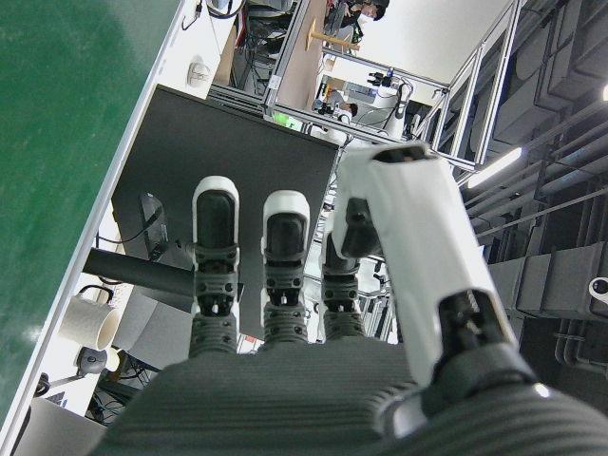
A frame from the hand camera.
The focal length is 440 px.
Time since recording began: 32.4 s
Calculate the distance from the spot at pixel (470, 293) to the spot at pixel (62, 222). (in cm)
22.0 cm
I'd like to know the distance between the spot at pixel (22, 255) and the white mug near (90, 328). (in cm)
67.0 cm
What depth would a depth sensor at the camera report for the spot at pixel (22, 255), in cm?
20.5 cm
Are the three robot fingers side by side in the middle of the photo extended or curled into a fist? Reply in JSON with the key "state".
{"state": "extended"}
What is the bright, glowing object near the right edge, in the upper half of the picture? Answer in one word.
Light
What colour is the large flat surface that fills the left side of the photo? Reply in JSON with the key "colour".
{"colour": "green"}
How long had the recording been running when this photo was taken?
32.4 seconds
